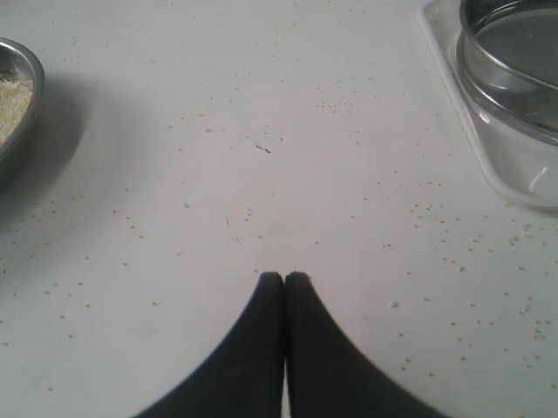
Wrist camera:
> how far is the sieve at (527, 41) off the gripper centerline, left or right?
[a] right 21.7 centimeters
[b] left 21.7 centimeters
a
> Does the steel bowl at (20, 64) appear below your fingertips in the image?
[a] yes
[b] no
b
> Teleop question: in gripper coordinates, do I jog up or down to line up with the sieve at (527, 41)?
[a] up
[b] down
a
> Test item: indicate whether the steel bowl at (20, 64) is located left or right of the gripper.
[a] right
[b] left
b
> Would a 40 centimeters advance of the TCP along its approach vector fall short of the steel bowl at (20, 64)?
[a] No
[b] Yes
a
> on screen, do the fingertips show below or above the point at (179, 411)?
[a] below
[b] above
b
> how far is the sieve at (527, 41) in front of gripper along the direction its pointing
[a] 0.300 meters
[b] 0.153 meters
a
